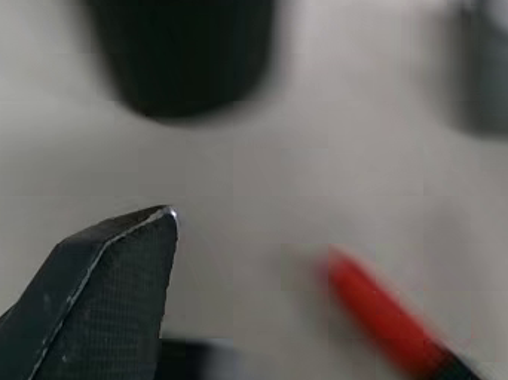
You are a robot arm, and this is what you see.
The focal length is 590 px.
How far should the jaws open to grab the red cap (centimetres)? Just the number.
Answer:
1.0
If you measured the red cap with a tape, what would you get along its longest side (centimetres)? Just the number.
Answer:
3.7
